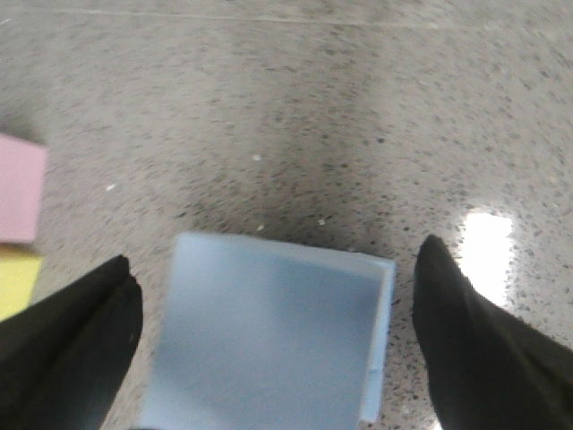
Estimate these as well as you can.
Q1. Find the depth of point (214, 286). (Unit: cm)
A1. 11.5

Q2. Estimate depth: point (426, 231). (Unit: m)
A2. 0.220

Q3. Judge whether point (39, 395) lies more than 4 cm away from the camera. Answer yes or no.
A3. Yes.

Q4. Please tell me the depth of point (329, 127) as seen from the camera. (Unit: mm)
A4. 238

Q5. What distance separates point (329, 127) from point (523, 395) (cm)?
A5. 18.4

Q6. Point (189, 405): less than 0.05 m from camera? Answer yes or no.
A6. No.

